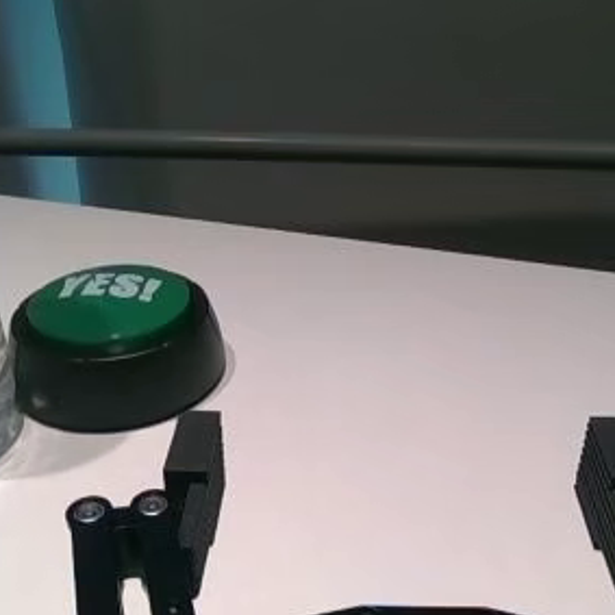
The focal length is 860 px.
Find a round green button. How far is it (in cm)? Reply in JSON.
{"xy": [120, 307], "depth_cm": 32.9}
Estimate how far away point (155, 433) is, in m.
0.32
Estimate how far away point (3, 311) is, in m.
0.40
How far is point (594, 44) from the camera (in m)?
0.84
